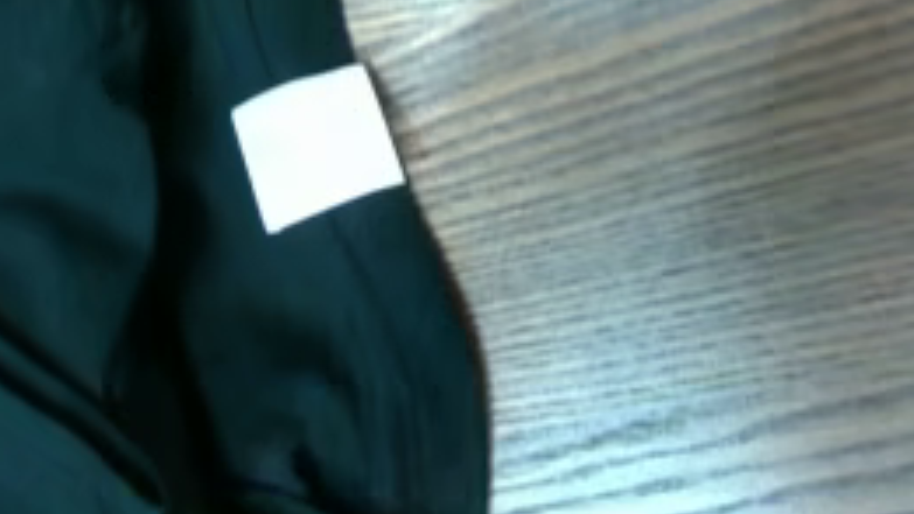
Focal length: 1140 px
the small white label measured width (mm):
30
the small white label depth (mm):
232
